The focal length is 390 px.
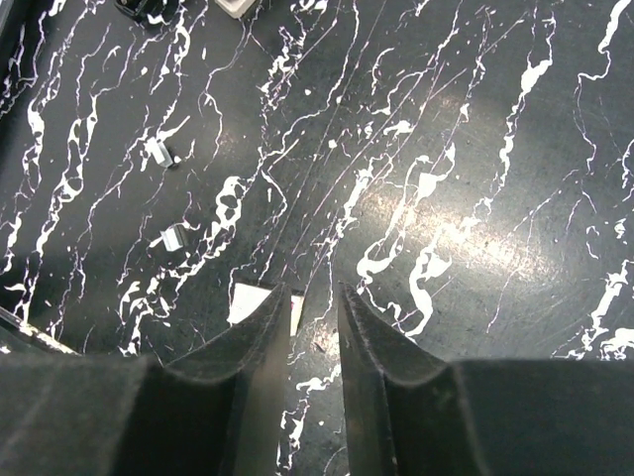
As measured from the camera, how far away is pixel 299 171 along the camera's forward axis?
0.314 meters

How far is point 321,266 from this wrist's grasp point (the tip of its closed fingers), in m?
0.158

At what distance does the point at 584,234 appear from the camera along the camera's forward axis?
0.888 ft

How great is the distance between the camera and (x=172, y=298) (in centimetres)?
33.1

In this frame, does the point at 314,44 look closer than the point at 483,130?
No

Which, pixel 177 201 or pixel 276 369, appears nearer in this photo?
pixel 276 369

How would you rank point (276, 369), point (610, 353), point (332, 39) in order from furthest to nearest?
point (332, 39) > point (610, 353) > point (276, 369)

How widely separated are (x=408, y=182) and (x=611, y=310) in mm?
165

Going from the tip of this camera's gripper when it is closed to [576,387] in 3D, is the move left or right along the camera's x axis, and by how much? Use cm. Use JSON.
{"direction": "right", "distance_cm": 2.3}

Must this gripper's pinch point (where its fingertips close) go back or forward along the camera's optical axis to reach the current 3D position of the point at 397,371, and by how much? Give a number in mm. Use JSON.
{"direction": "back", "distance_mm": 78}

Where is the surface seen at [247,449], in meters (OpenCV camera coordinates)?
(-0.012, 0.036, 0.067)

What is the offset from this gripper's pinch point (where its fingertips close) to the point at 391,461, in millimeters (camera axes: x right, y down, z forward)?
(13, 15, -88)

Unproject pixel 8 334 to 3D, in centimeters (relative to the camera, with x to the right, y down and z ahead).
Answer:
(-29.4, 8.8, 36.6)

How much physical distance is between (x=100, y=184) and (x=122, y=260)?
0.239 ft

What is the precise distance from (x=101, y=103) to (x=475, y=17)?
0.329 m

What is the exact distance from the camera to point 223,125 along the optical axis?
330 millimetres

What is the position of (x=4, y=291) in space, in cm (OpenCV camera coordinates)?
(-29.9, 4.7, 36.6)

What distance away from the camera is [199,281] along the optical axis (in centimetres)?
32.7

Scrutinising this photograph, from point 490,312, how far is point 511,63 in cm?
18.5

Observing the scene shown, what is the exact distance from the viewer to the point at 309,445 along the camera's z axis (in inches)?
11.86

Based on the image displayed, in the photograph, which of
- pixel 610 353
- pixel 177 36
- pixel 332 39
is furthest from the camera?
pixel 177 36

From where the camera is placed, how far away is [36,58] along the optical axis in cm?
37.3

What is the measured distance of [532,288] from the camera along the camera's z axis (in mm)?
275

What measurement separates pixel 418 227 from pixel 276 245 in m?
0.112

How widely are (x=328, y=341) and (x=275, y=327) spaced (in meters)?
0.209

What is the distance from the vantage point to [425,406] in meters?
0.045

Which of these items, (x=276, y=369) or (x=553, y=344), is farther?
(x=553, y=344)
